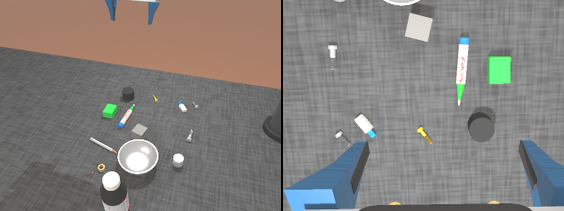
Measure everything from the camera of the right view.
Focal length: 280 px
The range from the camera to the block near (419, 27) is 37.9 cm.
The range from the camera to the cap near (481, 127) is 40.7 cm.
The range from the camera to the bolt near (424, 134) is 44.1 cm.
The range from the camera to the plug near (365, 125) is 44.2 cm.
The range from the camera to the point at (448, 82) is 42.6 cm.
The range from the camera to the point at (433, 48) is 41.6 cm.
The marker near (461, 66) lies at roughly 40.4 cm from the camera.
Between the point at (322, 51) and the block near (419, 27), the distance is 15.5 cm.
